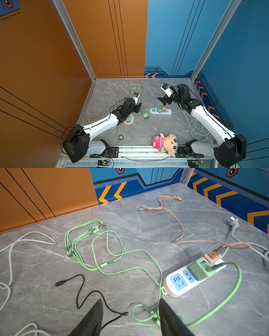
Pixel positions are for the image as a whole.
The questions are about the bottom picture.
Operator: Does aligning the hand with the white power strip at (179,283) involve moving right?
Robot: yes
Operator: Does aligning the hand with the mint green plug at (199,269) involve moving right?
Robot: yes
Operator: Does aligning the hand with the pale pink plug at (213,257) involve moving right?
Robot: yes
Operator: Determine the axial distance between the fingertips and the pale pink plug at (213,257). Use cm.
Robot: 12.7 centimeters ahead.
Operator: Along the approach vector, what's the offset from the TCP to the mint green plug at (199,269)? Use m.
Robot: Something like 0.114 meters.
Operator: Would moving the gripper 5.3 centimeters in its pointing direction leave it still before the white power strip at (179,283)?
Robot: yes
